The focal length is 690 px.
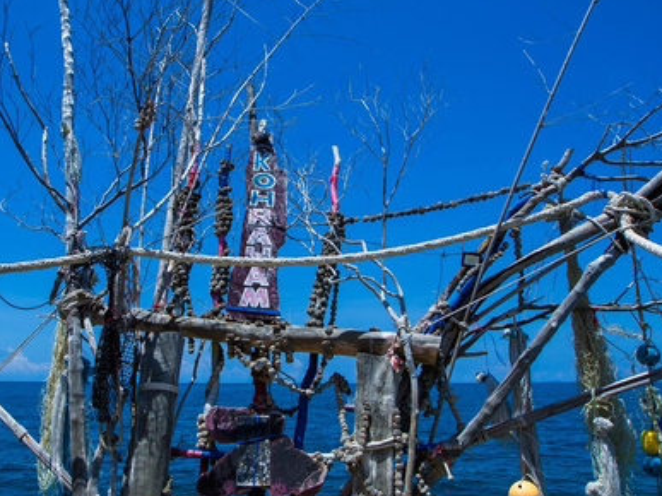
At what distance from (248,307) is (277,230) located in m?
0.97

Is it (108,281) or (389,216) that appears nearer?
(108,281)

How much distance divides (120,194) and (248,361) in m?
2.34

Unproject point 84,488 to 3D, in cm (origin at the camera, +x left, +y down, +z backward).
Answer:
(240, 233, -645)

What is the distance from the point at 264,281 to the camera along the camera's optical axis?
285 inches

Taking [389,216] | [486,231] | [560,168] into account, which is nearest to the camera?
[486,231]

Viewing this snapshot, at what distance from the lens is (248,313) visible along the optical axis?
282 inches

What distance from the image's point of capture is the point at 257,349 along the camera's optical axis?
6.97 meters

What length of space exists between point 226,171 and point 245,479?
3508 millimetres

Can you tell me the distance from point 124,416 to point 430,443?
339cm

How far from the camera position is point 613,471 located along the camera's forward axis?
6794 mm

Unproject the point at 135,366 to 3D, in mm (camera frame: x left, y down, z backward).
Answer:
(2025, 1233, -6970)

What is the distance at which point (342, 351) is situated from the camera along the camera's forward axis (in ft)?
23.4

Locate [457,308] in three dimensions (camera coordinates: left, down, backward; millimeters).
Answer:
(-1293, 642, -7317)

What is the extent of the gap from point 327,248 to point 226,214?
1298 millimetres

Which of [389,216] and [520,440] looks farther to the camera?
[389,216]

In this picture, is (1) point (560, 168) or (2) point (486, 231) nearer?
(2) point (486, 231)

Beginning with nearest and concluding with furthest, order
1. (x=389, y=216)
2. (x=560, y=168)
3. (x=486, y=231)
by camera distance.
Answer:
(x=486, y=231), (x=560, y=168), (x=389, y=216)

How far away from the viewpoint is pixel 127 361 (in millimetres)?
6935

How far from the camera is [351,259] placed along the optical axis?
632cm

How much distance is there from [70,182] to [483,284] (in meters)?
4.41

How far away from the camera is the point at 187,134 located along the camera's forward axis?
8.88 m

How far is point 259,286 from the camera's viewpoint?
722 centimetres
